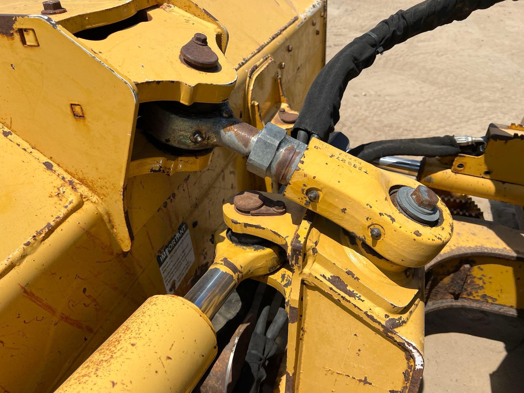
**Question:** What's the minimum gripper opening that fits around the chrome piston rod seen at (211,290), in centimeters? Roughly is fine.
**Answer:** roughly 5 cm

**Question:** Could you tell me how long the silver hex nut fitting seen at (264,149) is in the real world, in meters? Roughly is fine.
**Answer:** roughly 0.08 m

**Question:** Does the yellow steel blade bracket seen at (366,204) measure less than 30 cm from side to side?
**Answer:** yes

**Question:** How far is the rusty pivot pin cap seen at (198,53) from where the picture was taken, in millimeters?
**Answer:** roughly 755 mm

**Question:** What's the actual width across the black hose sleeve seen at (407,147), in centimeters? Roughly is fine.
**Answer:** roughly 4 cm

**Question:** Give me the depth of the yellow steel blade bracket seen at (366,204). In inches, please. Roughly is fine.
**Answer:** roughly 30 in

